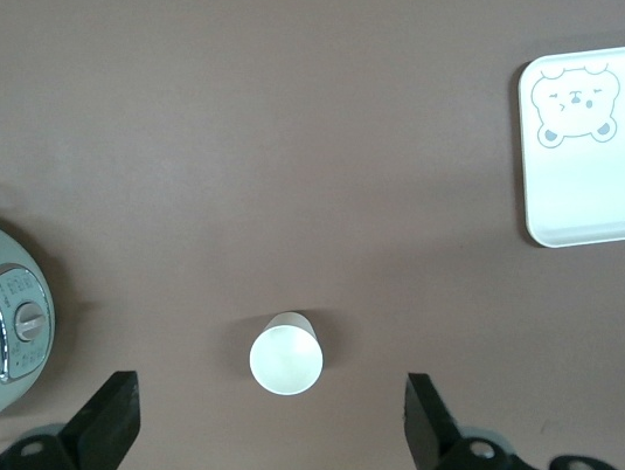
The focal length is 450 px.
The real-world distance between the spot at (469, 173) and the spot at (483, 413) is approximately 301 mm.
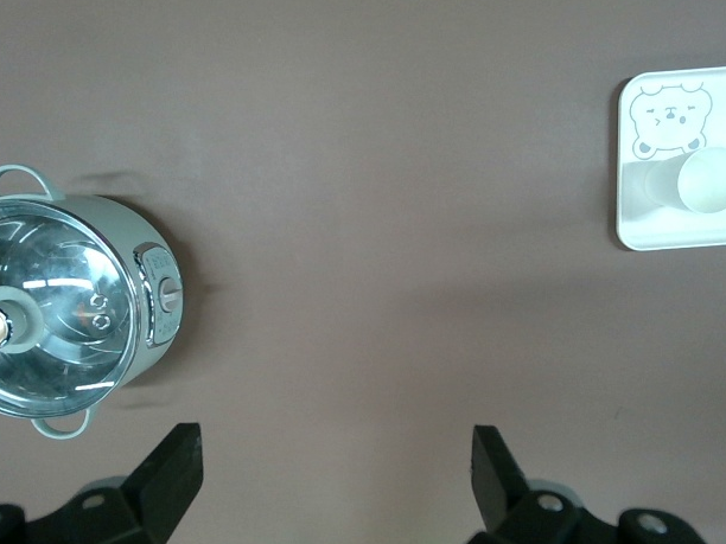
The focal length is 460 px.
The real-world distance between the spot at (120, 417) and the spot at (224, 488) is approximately 182 mm.
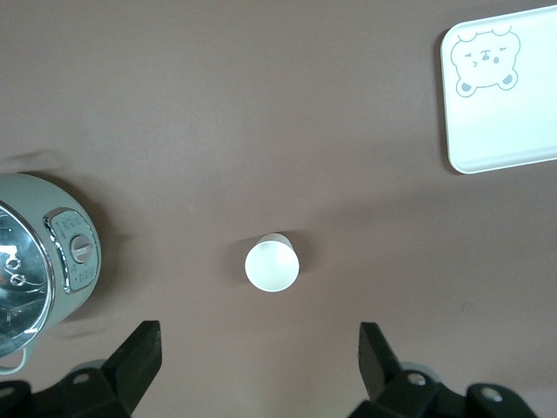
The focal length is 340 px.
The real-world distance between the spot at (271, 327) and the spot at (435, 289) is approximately 291 mm.
